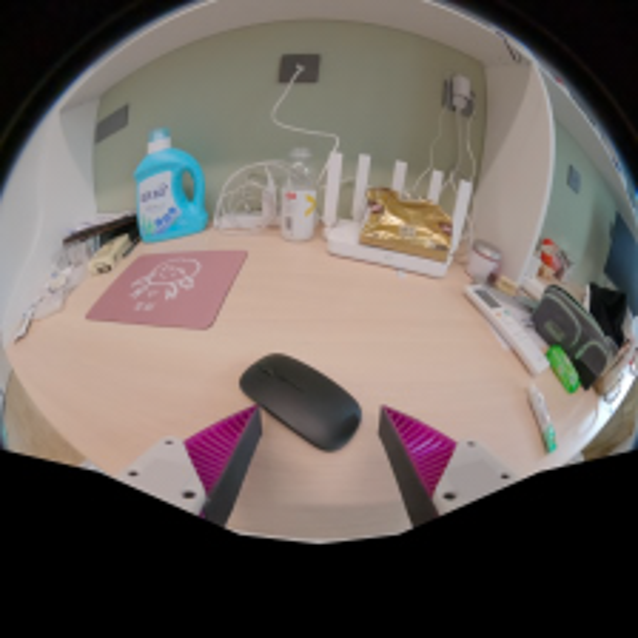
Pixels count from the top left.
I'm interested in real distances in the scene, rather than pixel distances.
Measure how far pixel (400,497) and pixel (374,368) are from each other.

approx 13.3 cm

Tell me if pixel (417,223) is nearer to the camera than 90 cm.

Yes.

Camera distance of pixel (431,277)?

About 41.0 cm.

